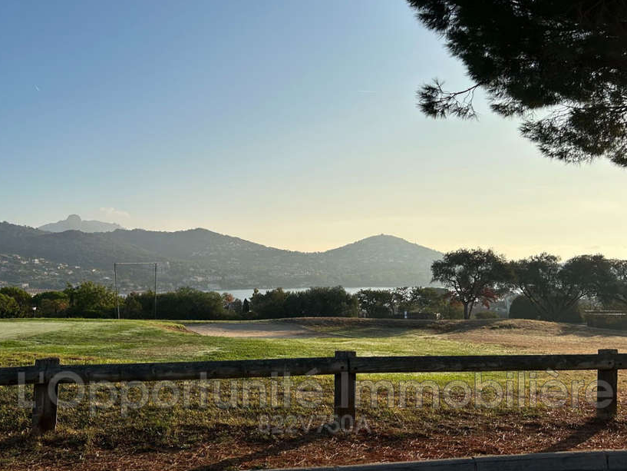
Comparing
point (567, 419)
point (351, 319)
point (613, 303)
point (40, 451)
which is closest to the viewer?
point (40, 451)

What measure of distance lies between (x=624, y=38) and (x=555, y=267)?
1676 inches

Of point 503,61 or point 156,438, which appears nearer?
point 156,438

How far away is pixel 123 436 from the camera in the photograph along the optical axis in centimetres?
568

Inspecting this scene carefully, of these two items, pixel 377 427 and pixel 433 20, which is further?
pixel 433 20

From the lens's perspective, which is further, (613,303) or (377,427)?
(613,303)

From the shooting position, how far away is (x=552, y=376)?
1022cm

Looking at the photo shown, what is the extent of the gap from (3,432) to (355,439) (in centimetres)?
364

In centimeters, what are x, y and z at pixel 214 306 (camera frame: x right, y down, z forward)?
(-649, 463, 3629)

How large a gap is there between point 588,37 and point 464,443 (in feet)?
16.0

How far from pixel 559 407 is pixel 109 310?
103 feet

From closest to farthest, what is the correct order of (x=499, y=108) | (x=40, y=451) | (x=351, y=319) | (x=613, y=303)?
(x=40, y=451), (x=499, y=108), (x=351, y=319), (x=613, y=303)

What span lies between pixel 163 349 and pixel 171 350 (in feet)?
1.24

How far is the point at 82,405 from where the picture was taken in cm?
635

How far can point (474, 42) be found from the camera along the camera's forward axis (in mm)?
7027

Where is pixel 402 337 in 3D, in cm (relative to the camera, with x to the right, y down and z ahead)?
(372, 426, 2310)

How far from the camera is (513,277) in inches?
1664

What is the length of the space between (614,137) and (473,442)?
18.3 feet

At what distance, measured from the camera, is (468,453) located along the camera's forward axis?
513 centimetres

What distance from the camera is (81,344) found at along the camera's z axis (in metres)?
13.5

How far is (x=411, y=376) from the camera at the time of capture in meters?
9.68

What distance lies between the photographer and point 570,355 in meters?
6.11

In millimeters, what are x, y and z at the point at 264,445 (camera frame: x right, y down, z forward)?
(-486, 2074, 5487)
